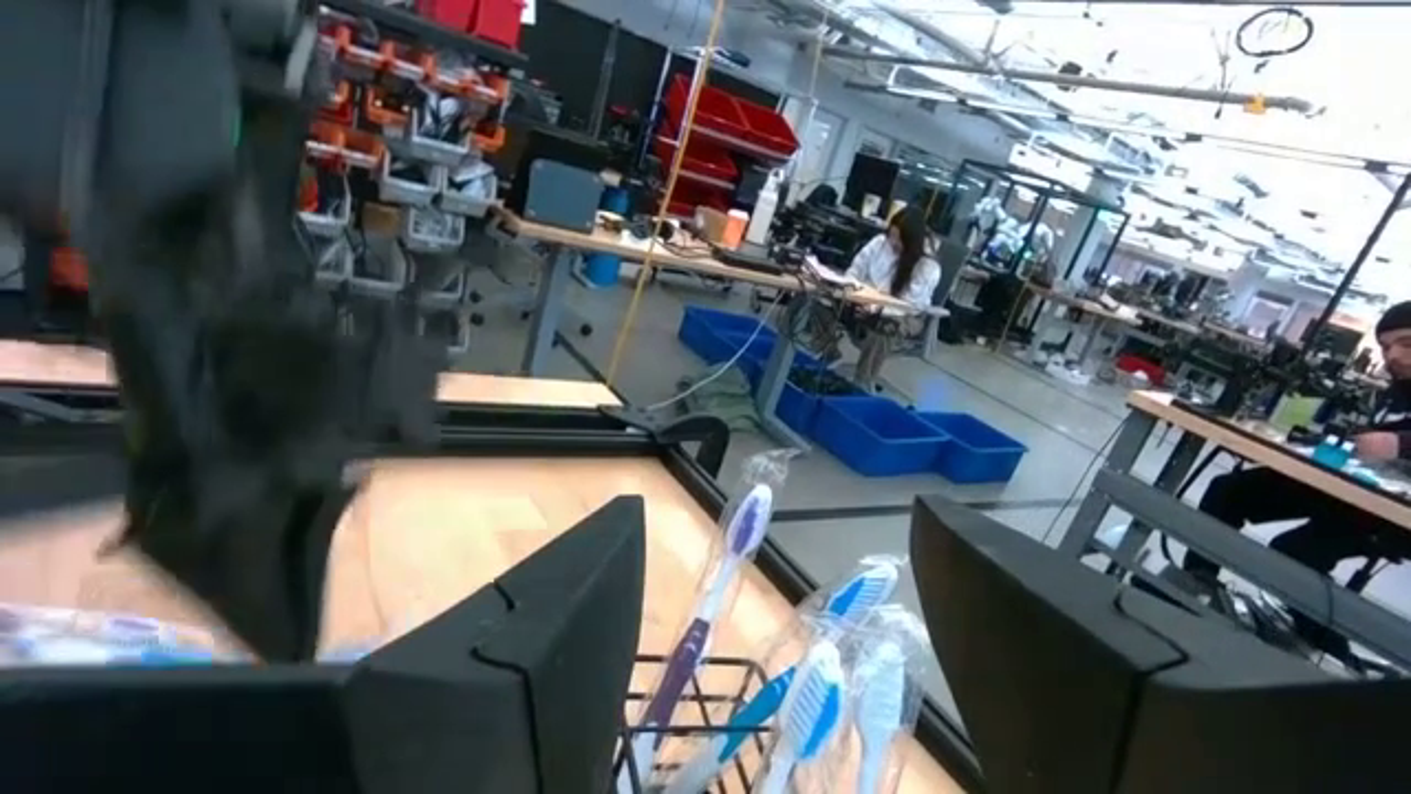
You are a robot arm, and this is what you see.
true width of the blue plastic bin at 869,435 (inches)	24.4
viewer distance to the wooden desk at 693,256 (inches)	100.4
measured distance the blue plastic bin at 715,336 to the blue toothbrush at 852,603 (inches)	136.1
